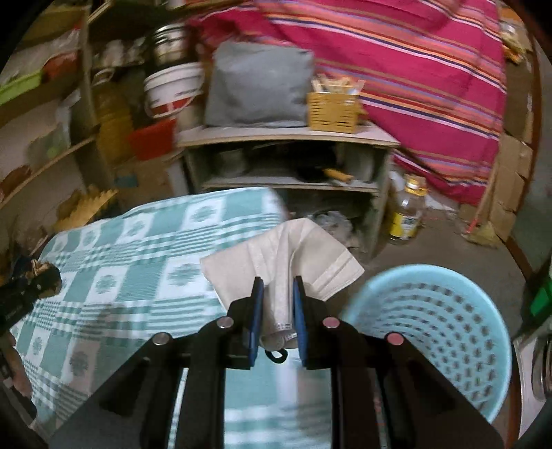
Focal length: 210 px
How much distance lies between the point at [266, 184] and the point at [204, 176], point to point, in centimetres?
27.2

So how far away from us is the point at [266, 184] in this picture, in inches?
31.5

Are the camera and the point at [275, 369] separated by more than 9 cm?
Yes.

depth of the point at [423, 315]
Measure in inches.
10.0

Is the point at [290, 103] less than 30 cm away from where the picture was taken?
No.

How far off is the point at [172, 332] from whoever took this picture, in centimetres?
20.6

